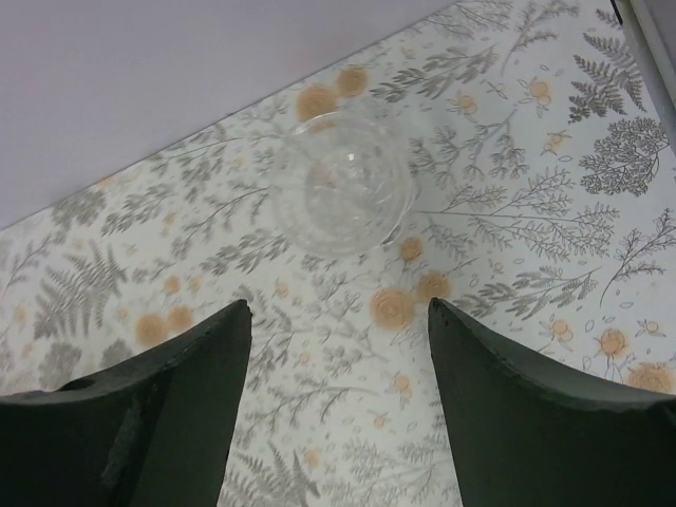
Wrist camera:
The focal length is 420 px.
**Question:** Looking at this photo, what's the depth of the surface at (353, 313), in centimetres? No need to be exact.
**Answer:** Close to 38 centimetres.

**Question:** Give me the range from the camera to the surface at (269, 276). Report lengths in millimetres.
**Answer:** About 403 millimetres from the camera.

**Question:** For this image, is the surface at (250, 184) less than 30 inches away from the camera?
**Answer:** yes

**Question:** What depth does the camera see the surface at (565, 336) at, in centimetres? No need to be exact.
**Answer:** Maybe 33 centimetres.

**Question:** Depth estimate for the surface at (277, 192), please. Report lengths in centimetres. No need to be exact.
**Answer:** It's 40 centimetres away.

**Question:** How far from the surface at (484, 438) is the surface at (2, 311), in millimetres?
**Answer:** Roughly 610 millimetres in a straight line.

